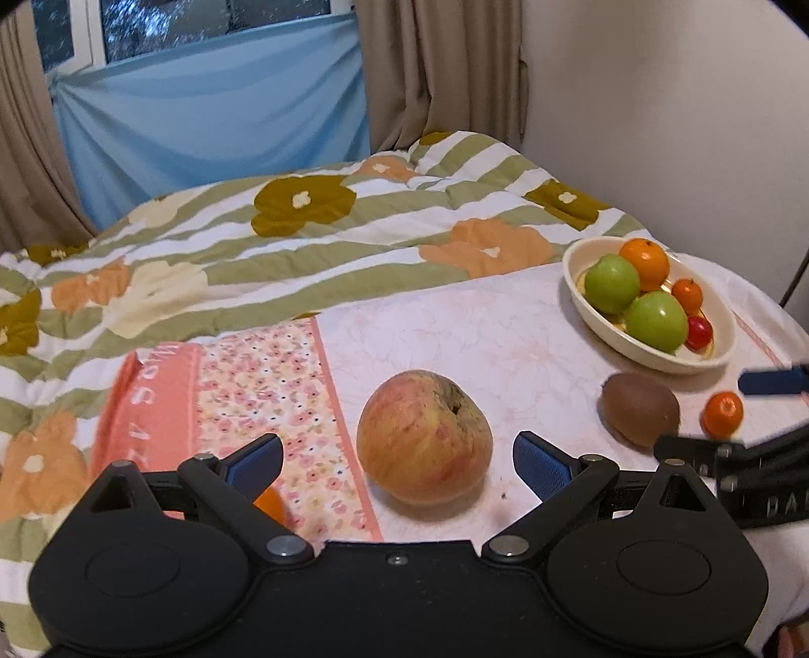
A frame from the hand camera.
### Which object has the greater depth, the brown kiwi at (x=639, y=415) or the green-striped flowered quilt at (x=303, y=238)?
the green-striped flowered quilt

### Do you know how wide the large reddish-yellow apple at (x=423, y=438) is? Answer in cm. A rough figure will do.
7 centimetres

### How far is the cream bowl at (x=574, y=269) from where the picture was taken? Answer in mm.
341 millimetres

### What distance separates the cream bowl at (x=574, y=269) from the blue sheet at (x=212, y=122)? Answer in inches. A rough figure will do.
52 inches

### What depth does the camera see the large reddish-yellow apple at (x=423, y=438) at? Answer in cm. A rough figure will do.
17 centimetres

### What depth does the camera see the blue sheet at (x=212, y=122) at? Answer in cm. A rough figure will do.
105 centimetres

